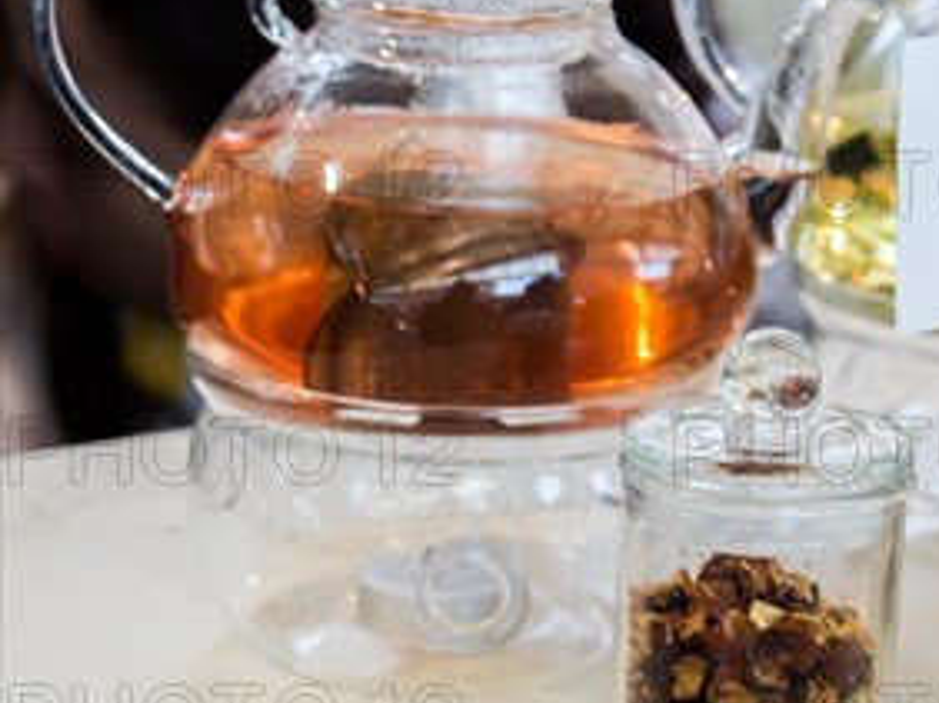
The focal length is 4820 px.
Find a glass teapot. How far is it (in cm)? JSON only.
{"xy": [427, 281], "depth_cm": 114.6}
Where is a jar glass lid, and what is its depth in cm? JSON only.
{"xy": [770, 434], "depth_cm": 105.9}
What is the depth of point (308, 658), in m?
1.185
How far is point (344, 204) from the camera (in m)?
1.150
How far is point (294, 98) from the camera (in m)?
1.181
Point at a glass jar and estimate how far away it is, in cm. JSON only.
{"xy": [754, 651], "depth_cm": 105.0}
